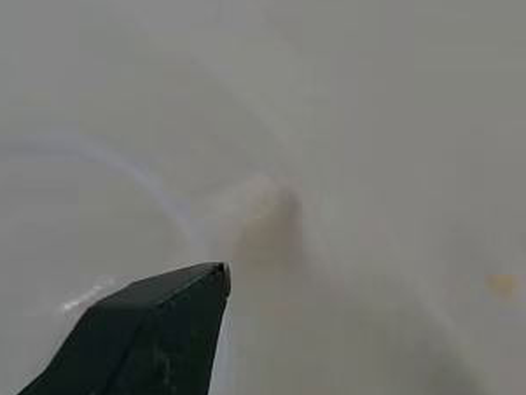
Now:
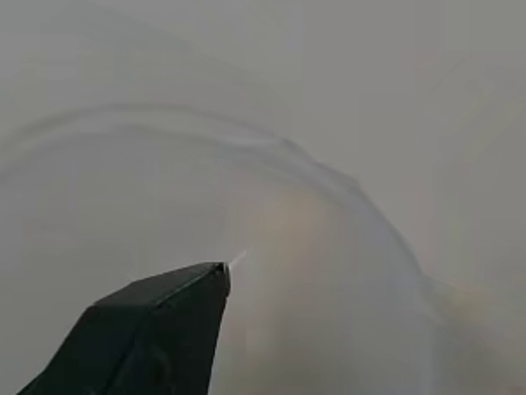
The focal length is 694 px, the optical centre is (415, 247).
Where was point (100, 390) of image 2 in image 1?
on the gripper
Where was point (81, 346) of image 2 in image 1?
on the gripper
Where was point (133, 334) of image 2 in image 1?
on the gripper
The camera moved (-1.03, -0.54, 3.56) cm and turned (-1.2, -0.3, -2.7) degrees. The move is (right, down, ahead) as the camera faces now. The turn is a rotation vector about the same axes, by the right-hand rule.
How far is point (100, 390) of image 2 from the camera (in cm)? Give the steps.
Same point in image 1: it moves with the camera, so can't triangulate
Depth ≈ 6.2 cm
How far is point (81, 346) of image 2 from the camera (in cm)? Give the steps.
Same point in image 1: it moves with the camera, so can't triangulate
Depth ≈ 6.8 cm
